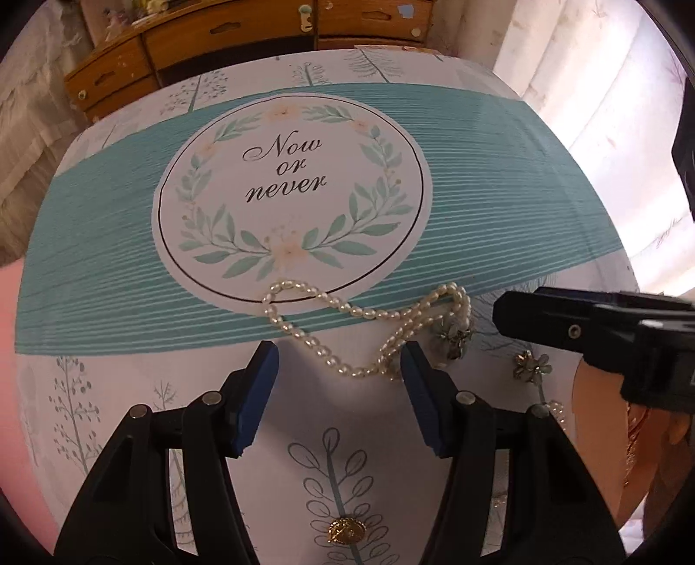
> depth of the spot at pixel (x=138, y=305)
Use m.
~0.131 m
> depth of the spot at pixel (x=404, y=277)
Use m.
~0.144 m
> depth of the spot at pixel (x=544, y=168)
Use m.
~0.194 m
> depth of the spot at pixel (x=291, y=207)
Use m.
~0.159 m
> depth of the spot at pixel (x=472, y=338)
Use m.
~0.132 m
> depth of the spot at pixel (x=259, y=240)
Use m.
~0.150 m
